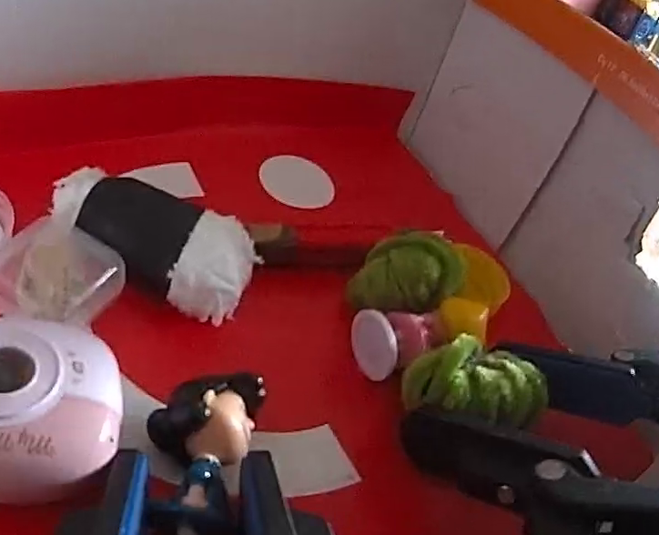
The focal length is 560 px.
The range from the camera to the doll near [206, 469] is 0.112 metres.
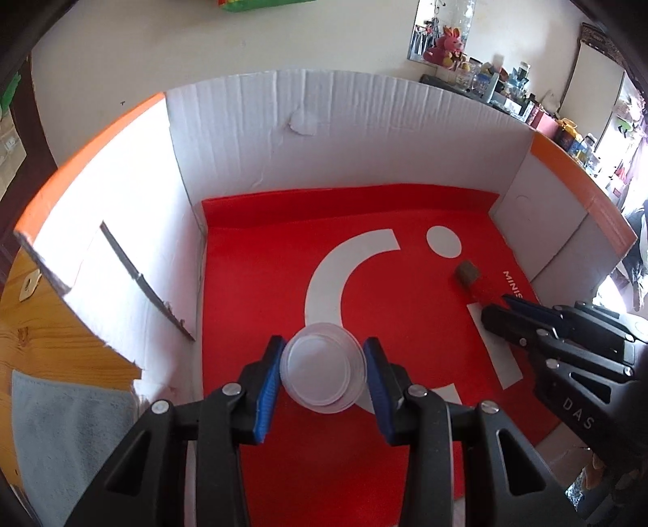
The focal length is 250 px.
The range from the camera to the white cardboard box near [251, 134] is 0.121 metres.
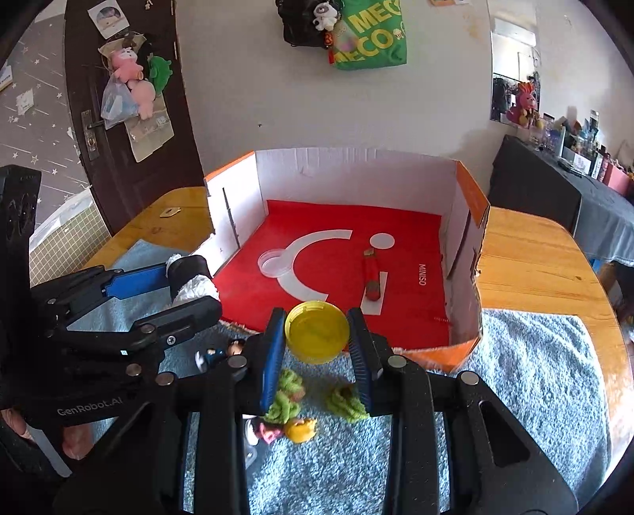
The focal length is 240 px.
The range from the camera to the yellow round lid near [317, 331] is 0.115 metres.
